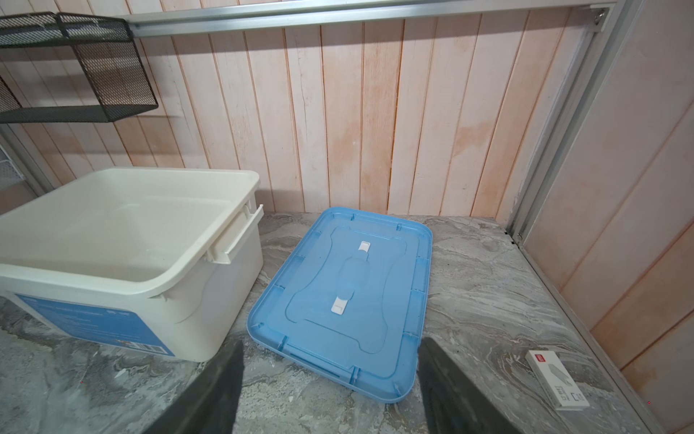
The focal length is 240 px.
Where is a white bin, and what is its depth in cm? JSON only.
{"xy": [131, 258], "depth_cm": 49.1}
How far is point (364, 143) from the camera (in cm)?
50.8
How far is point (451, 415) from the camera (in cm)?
7.1
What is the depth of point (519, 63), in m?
0.406
